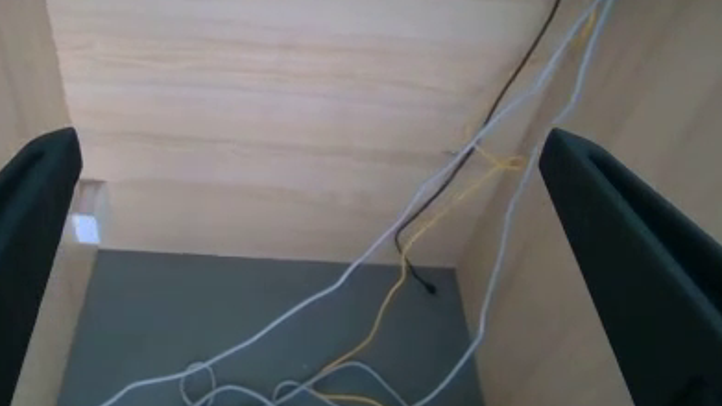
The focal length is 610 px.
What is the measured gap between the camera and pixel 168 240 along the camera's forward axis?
1.17 meters

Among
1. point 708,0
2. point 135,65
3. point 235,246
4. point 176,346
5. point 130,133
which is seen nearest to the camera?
point 708,0

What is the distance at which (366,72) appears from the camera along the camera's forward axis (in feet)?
3.03

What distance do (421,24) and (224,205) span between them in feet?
1.56

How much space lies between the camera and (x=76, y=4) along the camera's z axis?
31.03 inches

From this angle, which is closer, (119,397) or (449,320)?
(119,397)

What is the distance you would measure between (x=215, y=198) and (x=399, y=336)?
42.0 cm

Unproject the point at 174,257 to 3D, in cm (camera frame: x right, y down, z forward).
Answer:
(-36.2, 10.8, 118.6)

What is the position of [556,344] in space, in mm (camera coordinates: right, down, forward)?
(266, 196, 936)

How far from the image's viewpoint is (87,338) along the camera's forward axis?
3.448ft

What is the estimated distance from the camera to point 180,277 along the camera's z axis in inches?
45.82

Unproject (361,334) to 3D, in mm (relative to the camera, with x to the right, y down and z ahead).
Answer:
(-5, 240, 1167)

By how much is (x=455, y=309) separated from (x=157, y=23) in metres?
0.76

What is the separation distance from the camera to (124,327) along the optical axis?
107.8 cm

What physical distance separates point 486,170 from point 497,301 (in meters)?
0.22

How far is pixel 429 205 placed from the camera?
3.764ft

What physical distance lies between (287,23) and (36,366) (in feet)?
1.99

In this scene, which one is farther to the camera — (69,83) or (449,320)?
(449,320)

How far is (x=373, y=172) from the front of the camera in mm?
1081

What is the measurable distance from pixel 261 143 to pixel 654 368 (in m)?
0.93

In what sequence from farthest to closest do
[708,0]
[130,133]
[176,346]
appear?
[176,346] > [130,133] > [708,0]

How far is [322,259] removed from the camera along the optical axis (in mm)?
1247
